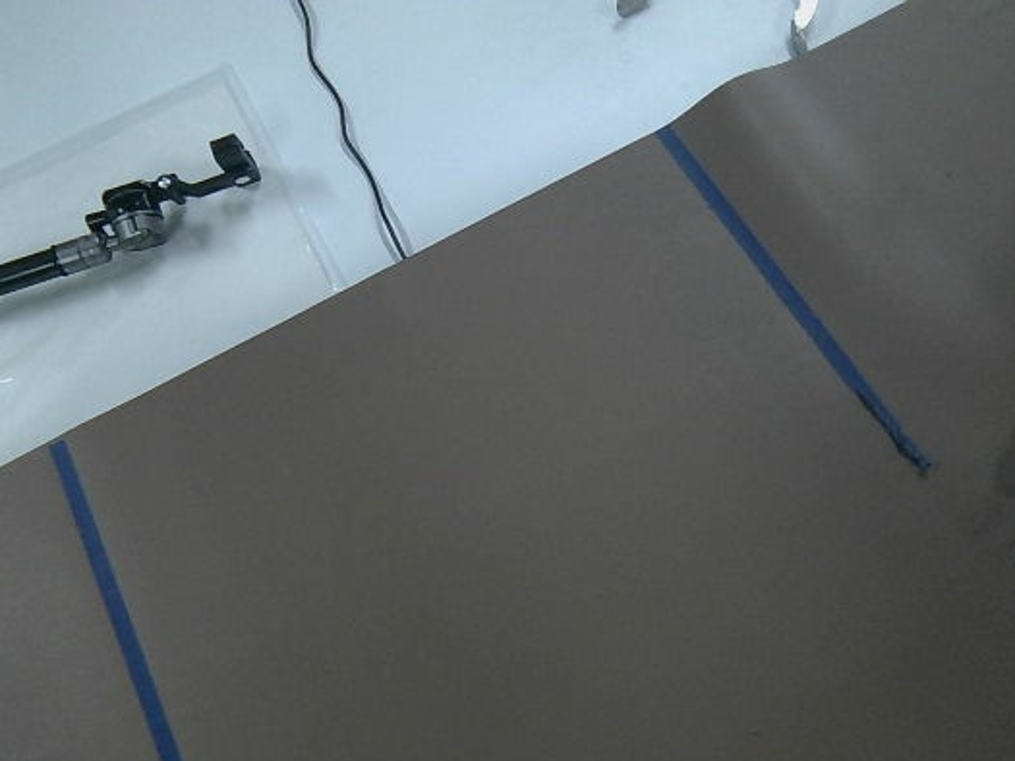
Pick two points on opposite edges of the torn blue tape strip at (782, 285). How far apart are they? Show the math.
Actual size ~ 25.1 cm
Opposite edges: (661, 129), (925, 470)
Size in the image = sqrt((925 - 661)**2 + (470 - 129)**2) = 431 px
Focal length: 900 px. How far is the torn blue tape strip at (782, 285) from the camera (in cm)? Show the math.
Distance = focal length * actual size / size in the image = 900 * 25.1 / 431 = 52.4 cm
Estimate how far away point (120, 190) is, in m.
0.64
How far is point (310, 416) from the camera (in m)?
0.51
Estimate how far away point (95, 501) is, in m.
0.50
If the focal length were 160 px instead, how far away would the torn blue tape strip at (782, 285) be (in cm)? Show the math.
Distance = focal length * actual size / size in the image = 160 * 25.1 / 431 = 9.3 cm
